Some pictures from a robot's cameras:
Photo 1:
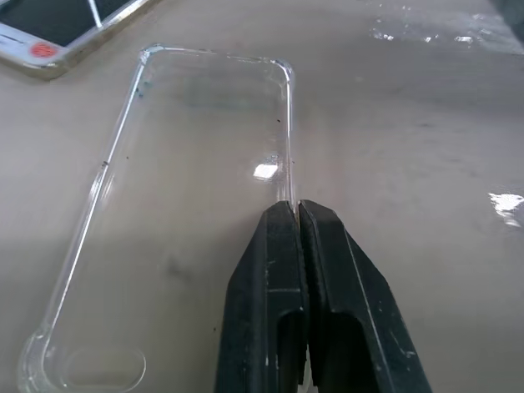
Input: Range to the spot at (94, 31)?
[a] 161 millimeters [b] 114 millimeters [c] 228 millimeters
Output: a
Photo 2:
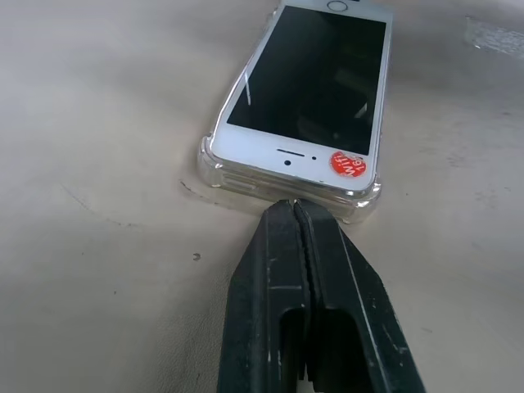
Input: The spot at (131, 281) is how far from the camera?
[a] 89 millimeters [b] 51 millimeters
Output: a
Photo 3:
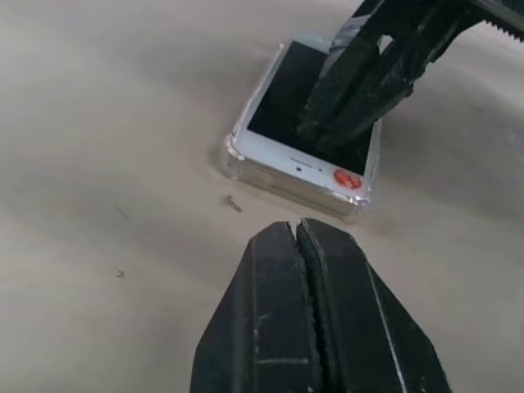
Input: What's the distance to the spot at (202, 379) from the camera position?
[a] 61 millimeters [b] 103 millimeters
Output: a
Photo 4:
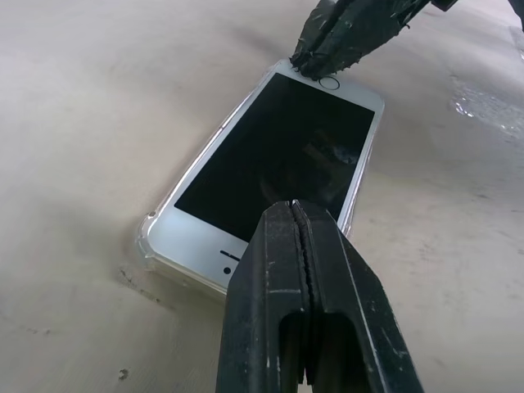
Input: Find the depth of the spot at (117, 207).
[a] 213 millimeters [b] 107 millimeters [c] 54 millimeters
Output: b
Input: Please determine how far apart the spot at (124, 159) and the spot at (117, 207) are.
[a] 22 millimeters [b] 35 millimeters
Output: a
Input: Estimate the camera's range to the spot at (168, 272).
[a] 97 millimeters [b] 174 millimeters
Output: a
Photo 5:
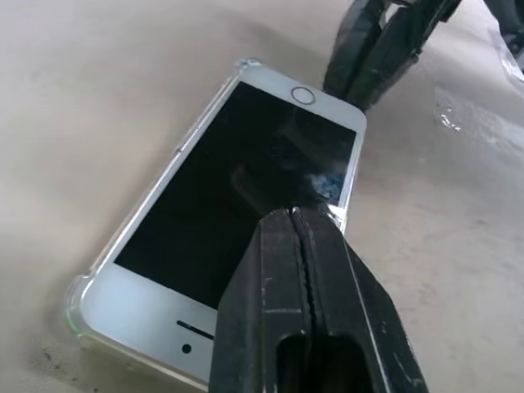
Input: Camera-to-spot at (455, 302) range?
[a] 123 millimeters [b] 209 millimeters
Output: a
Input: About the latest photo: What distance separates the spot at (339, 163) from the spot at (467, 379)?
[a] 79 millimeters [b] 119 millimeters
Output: a
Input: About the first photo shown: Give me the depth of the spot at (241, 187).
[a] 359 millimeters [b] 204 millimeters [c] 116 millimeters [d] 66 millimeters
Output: c
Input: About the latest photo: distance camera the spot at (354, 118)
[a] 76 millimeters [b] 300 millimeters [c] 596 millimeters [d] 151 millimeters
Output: d
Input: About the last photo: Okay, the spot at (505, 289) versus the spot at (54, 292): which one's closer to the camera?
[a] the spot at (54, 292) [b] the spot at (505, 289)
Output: a
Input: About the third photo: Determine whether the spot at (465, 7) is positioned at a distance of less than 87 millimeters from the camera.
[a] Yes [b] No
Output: b
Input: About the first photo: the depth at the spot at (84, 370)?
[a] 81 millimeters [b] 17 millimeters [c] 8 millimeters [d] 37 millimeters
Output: a
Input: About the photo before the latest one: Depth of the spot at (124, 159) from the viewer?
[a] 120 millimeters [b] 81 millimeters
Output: a
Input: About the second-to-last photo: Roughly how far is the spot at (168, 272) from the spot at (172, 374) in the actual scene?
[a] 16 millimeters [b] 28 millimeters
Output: b
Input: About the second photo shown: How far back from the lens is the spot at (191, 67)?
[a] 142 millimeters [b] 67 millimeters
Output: a
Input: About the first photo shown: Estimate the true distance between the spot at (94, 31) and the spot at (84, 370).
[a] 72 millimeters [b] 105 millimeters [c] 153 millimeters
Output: c
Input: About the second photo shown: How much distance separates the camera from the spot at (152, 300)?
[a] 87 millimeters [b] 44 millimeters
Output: a
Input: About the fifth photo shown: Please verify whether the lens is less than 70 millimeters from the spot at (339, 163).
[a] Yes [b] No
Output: b
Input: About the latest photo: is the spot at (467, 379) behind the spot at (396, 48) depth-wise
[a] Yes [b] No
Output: b
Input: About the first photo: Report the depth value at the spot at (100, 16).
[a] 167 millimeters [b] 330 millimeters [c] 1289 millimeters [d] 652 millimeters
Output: a
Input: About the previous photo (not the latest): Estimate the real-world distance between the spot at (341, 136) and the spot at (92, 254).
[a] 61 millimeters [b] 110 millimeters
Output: b
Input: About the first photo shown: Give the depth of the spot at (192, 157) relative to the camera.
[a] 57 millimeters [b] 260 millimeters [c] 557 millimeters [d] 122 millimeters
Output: d
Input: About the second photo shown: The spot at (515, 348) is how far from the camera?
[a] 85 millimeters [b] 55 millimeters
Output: a
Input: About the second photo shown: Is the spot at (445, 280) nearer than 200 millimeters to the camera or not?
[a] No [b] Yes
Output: b
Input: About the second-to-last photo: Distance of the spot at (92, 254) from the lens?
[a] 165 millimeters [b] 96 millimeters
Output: b
